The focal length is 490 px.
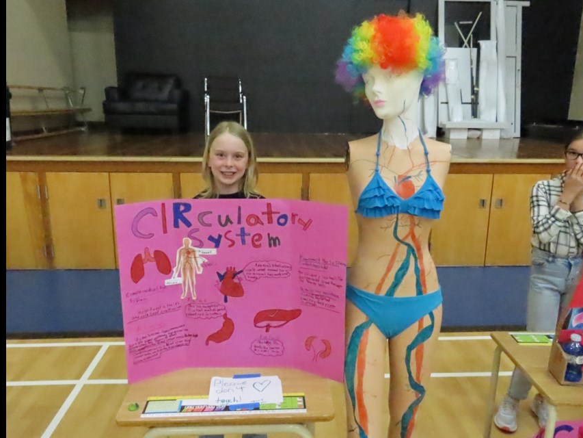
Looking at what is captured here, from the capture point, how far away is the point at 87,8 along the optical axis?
7950mm

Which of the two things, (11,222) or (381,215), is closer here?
(381,215)

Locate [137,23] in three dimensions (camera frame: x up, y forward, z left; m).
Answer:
(2.80, 7.09, 2.22)

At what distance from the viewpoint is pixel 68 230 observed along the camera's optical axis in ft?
13.3

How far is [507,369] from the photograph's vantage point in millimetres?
2681

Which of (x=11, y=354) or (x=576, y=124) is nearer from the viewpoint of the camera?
(x=11, y=354)

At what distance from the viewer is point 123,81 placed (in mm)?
7072

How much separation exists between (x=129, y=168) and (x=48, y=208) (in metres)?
0.73

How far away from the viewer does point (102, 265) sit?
4.14 metres

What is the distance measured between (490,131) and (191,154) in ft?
13.5

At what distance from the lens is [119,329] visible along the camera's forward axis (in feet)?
10.3

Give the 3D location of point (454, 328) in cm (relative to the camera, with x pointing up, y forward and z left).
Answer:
(-70, 314, -104)

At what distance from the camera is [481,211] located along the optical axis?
413 cm

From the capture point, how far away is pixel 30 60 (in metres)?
6.44

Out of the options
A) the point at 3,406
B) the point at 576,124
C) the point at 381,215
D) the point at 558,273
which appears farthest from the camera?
the point at 576,124

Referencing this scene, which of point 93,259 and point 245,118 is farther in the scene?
point 245,118

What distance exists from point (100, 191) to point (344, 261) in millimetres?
3255

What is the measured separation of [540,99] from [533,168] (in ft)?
13.2

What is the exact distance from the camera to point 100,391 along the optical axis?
8.03 feet

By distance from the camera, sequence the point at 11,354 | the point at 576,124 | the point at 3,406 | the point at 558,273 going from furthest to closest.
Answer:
the point at 576,124 → the point at 11,354 → the point at 558,273 → the point at 3,406

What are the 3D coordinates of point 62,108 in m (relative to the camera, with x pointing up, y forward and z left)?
(1.58, 7.08, 3.27)

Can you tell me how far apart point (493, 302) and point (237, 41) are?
529cm

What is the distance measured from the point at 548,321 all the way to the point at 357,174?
1.16 metres
